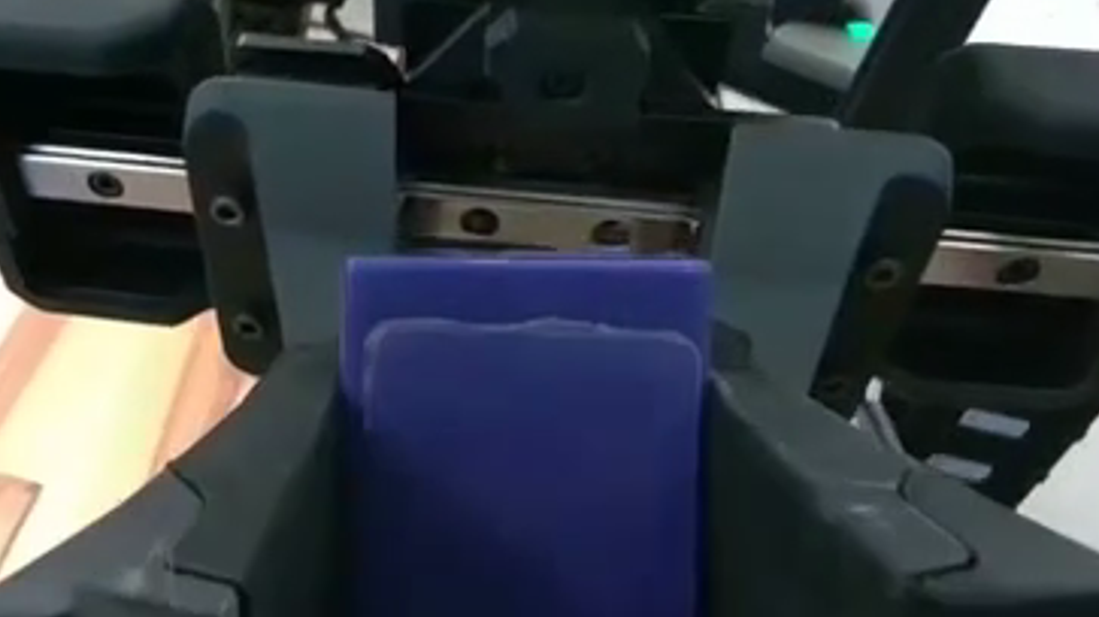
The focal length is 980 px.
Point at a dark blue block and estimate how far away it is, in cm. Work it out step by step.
Pixel: (522, 452)
Endpoints: (352, 502), (697, 502)
Apparent size = 697 - 352 = 345 px
Actual size: about 3.1 cm
Depth = focal length * actual size / apparent size = 980 * 3.1 / 345 = 8.8 cm
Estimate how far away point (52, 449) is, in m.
0.36
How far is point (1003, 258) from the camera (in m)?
0.14
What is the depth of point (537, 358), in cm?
8.6
